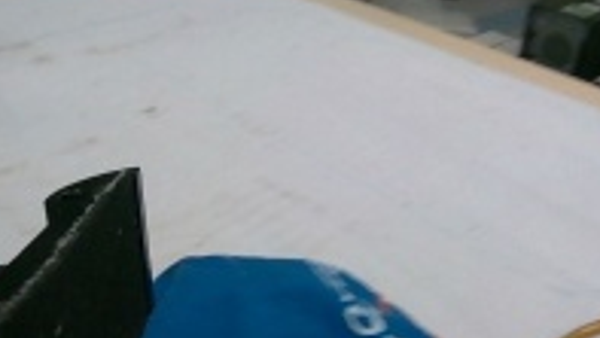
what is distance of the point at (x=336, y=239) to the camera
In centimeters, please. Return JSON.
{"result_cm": 33.3}
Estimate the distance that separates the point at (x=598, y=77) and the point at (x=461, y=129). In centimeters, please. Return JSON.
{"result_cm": 141.8}
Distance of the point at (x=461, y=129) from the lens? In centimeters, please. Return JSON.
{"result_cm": 43.9}
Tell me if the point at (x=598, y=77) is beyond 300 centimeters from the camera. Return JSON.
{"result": false}
